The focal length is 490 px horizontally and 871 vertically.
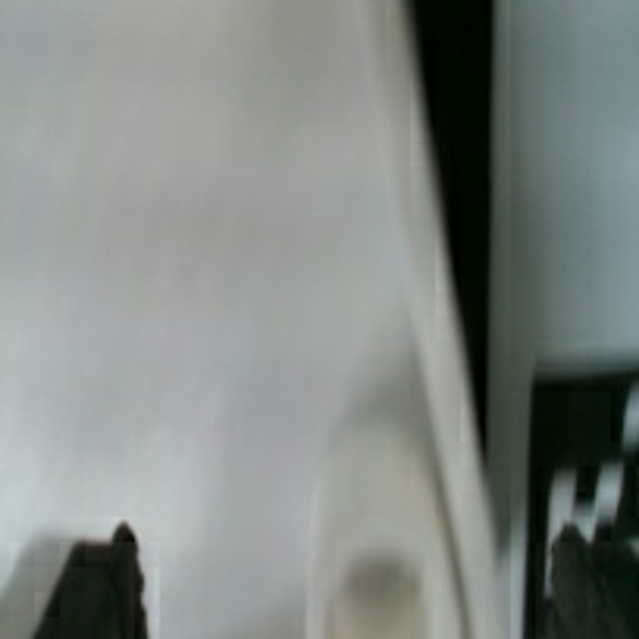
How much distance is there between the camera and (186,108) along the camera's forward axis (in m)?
0.12

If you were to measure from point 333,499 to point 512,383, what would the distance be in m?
0.05

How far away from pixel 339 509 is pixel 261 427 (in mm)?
25

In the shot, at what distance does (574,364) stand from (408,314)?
4.4 cm

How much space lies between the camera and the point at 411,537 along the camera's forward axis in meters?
0.14

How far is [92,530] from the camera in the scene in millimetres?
142

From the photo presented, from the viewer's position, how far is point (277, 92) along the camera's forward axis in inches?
4.61

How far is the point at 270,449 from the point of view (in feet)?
0.45

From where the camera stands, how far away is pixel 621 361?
0.422 feet

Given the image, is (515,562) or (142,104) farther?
(515,562)

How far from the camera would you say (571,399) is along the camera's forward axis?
0.429 feet

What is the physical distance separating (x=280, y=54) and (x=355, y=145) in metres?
0.02

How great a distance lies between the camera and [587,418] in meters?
0.13

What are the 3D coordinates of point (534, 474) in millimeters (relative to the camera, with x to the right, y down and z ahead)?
(58, 24, 135)

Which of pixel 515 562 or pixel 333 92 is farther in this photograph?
pixel 515 562

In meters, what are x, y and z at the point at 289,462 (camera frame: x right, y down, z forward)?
(-0.008, 0.022, 0.137)

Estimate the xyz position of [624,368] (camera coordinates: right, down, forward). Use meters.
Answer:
(0.079, 0.007, 0.129)

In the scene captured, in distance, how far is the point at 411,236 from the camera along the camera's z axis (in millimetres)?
123

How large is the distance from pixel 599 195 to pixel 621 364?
27mm
